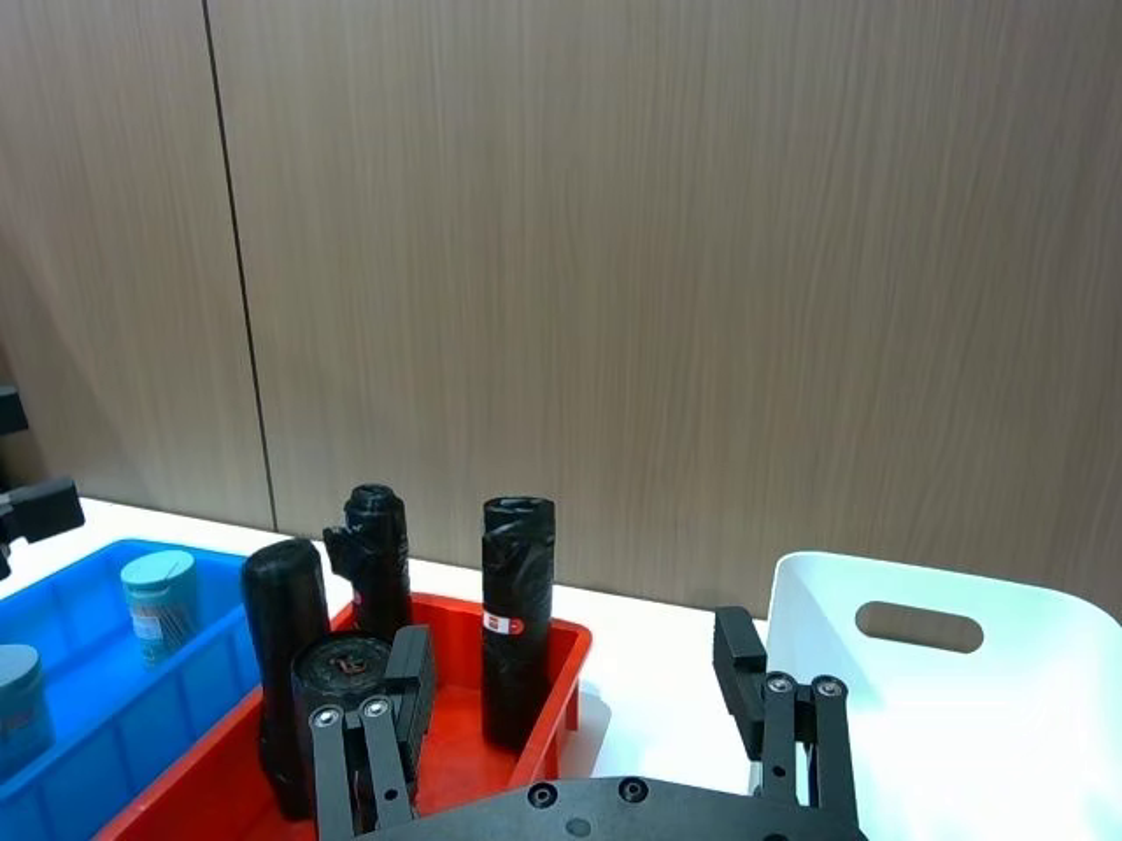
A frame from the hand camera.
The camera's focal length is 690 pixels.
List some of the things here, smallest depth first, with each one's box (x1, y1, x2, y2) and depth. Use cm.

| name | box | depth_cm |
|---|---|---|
| black plastic roll | [291, 631, 391, 832] | 28.3 |
| black plastic roll | [242, 540, 330, 820] | 35.8 |
| red plastic bin | [98, 594, 591, 841] | 36.8 |
| blue plastic bin | [0, 540, 259, 841] | 38.9 |
| black plastic roll | [482, 498, 556, 750] | 42.0 |
| black plastic roll | [323, 484, 410, 643] | 44.7 |
| white plastic bin | [768, 552, 1122, 841] | 45.4 |
| teal canister | [121, 550, 198, 666] | 49.6 |

